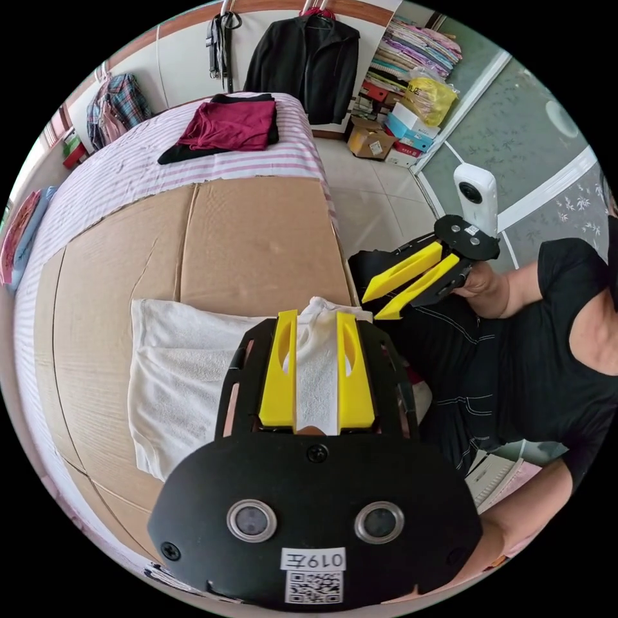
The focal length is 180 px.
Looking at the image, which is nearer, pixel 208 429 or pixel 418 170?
pixel 208 429

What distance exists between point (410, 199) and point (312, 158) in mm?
1729

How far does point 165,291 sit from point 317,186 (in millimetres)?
425

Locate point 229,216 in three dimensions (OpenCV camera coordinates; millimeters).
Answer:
(-181, -209, 335)

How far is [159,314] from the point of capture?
257 mm

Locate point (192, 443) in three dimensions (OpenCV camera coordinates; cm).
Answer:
(-21.0, 22.6, 22.3)

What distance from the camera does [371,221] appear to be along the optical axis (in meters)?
1.388

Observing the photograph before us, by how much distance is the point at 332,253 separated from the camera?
0.363 metres

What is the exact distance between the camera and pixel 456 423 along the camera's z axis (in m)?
0.421

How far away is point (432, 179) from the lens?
150.9 centimetres

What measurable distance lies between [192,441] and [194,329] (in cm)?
19.9

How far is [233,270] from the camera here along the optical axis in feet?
1.038

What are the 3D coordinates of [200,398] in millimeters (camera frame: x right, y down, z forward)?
(-182, 137, 240)

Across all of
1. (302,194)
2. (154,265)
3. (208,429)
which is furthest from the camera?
(302,194)

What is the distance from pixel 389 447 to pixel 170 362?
317 millimetres

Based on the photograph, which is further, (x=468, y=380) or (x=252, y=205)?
(x=468, y=380)

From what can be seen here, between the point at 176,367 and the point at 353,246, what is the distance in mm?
1333

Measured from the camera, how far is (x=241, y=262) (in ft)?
1.057

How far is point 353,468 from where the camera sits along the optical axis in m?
0.043

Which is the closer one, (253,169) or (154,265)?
(154,265)

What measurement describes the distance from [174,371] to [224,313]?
0.131 meters

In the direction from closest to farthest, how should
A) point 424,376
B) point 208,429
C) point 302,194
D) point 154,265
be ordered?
point 208,429 → point 154,265 → point 302,194 → point 424,376

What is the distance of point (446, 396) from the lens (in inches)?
19.48
